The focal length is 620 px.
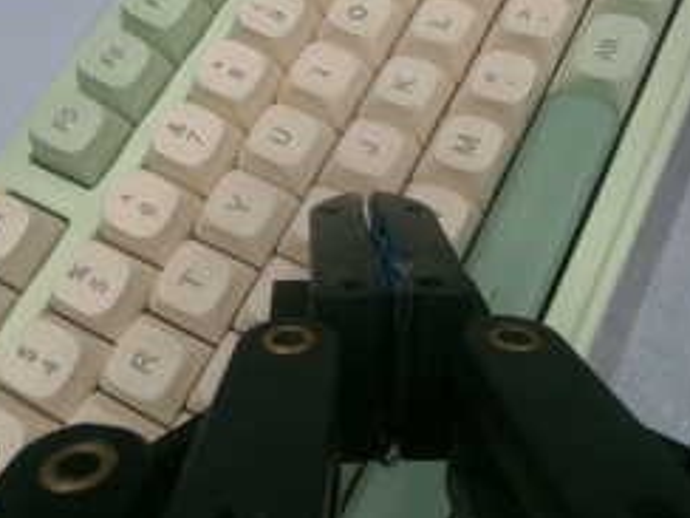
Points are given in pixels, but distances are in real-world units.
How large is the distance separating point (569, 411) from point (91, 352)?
94mm

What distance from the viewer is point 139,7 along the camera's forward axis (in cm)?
14.9

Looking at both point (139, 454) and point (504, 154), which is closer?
point (139, 454)

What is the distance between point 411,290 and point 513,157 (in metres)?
0.065

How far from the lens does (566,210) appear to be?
0.126 meters

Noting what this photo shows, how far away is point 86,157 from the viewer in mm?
138

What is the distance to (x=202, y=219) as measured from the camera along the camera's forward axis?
0.431 feet

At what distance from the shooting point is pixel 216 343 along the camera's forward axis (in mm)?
125

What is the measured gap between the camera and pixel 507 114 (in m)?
0.135

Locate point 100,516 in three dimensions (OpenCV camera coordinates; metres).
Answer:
(-0.022, 0.023, 0.054)

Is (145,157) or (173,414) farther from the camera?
(145,157)

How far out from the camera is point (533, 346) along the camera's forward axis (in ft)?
0.255

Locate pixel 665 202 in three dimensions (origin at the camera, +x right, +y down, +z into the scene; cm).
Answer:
(7.9, -1.4, 15.3)

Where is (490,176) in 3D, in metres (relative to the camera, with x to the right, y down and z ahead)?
(0.031, -0.017, 0.131)

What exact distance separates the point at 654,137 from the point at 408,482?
9.2 cm

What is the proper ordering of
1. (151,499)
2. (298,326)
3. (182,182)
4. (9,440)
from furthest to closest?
(182,182), (9,440), (298,326), (151,499)

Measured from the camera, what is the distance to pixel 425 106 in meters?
0.138

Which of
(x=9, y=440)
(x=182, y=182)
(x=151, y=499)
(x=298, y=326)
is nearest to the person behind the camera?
(x=151, y=499)

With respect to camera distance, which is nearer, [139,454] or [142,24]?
[139,454]

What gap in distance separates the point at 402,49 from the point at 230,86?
0.041 meters

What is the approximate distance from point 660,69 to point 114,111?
127 mm

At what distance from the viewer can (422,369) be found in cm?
8.6

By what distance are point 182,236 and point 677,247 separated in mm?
115
